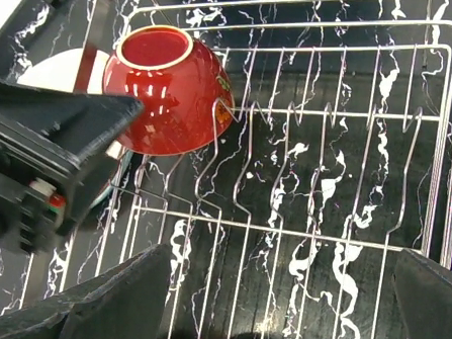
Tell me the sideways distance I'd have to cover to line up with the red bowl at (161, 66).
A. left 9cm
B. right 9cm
A. left 9cm
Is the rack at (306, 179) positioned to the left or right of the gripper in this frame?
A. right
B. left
A. right
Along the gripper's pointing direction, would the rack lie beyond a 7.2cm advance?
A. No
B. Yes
B. Yes
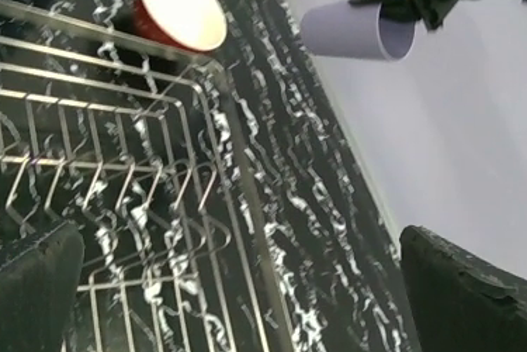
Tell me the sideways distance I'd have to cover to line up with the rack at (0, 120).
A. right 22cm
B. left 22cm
B. left 22cm
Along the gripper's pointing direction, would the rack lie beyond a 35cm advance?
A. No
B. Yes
A. No
